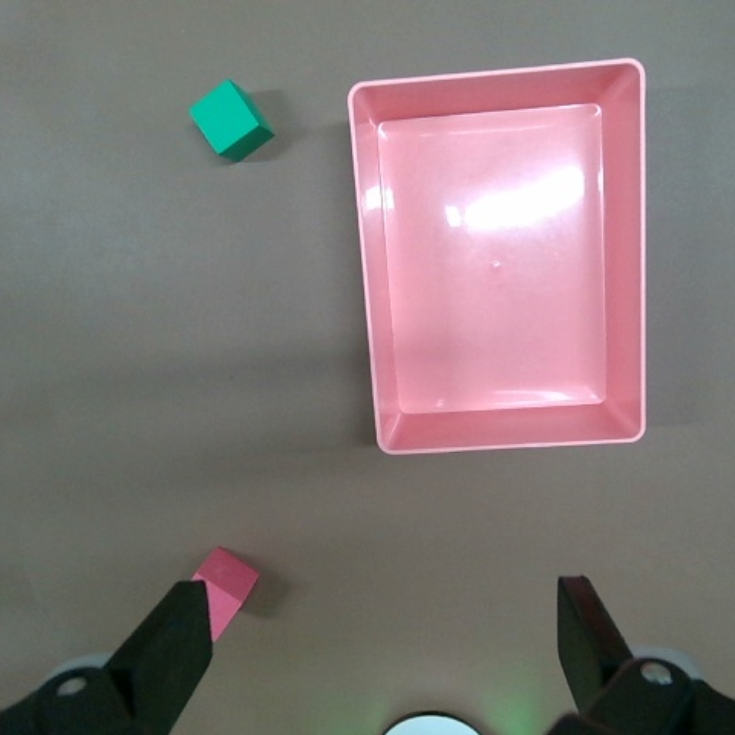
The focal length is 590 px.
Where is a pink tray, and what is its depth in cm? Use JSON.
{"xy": [499, 179], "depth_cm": 58.2}
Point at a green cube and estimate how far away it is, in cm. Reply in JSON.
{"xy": [233, 126], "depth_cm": 53.7}
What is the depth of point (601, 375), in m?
0.616
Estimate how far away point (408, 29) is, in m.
0.559
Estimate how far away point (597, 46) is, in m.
0.552
